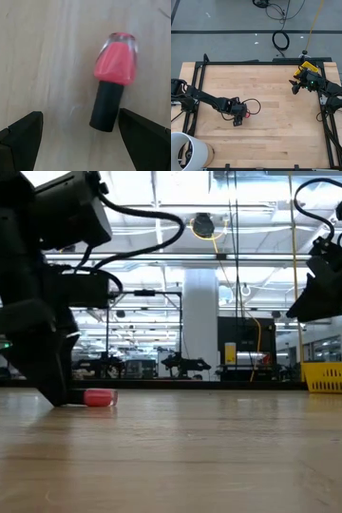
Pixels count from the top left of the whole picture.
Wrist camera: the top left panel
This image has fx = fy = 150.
Question: Please tell me the depth of the dark cap at x=106, y=106 as seen from the camera. (Unit: centimeters) Round it.
Answer: 10

Question: Vertical misalignment, gripper frame, to the dark cap at x=106, y=106: how much and which way, in centimeters? Round it.
Answer: 1 up

